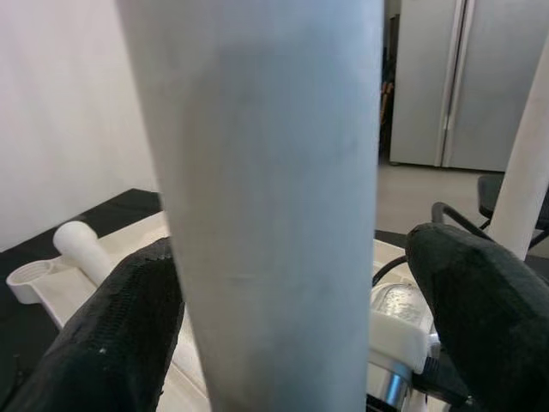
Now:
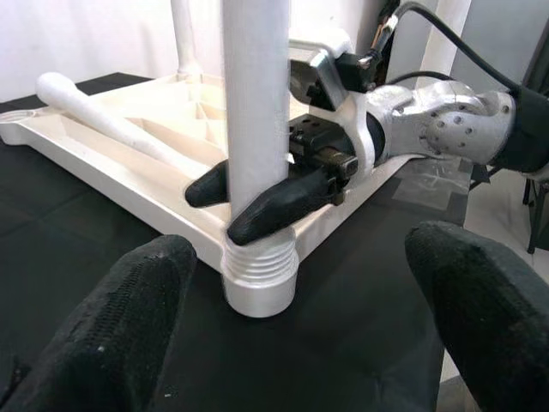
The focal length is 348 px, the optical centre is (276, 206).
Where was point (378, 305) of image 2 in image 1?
out of view
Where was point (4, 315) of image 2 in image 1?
out of view
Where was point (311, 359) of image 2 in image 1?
out of view
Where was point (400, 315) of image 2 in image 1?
out of view
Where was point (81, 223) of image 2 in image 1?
out of view
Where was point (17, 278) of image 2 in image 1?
out of view
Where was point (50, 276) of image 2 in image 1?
out of view
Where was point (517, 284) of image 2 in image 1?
on the gripper
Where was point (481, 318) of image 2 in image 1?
on the gripper
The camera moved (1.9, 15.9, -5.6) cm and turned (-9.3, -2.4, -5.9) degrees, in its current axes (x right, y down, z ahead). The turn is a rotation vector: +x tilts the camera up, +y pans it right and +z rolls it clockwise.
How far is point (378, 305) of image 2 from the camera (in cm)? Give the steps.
Same point in image 1: out of view, so can't triangulate
Estimated depth ~ 27.2 cm
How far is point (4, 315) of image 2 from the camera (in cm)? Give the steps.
Same point in image 1: out of view, so can't triangulate
Estimated depth ~ 26.7 cm
